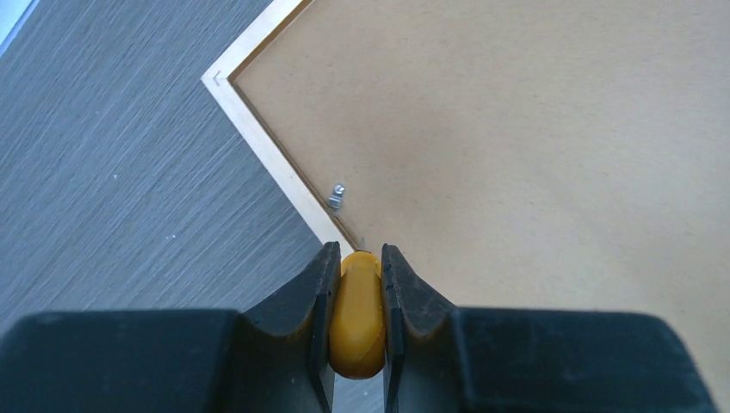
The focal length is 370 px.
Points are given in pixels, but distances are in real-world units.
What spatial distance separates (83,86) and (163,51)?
0.268 ft

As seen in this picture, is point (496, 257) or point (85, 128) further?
point (85, 128)

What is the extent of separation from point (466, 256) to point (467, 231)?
0.61 inches

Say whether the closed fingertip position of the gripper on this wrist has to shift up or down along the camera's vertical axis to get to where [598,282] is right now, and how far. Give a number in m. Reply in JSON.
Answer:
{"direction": "down", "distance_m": 0.025}

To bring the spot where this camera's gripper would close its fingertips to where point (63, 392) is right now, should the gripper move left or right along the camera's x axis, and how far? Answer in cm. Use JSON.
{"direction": "left", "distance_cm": 2.2}

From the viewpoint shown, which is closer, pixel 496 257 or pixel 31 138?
pixel 496 257

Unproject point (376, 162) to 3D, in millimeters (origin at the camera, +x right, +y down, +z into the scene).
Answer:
(8, -30, 239)

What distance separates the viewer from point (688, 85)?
0.639 ft

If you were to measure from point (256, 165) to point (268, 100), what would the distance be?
0.154 ft

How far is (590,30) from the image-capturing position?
0.670 ft

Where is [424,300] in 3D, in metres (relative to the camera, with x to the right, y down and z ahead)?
(0.014, 0.022, 0.089)

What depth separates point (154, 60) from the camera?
0.282m

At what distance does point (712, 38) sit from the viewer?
0.627ft

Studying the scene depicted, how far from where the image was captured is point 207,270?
28.3cm

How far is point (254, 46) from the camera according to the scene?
24.6cm

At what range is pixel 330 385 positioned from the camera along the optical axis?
105mm

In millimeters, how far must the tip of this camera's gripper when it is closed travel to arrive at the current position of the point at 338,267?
20

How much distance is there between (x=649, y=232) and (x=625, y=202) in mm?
21

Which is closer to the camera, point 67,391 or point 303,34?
point 67,391

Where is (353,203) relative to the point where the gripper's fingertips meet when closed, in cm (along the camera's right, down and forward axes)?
(-0.5, -2.1, 9.5)

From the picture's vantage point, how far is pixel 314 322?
8.0 cm

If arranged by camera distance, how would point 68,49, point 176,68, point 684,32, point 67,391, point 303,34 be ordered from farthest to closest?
1. point 68,49
2. point 176,68
3. point 303,34
4. point 684,32
5. point 67,391

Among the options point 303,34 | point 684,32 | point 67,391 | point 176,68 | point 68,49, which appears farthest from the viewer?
point 68,49

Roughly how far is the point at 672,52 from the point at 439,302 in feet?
0.688

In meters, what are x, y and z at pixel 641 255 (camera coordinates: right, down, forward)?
(0.155, 0.026, 0.206)

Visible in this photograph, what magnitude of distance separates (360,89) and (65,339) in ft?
0.737

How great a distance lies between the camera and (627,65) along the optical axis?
20.1cm
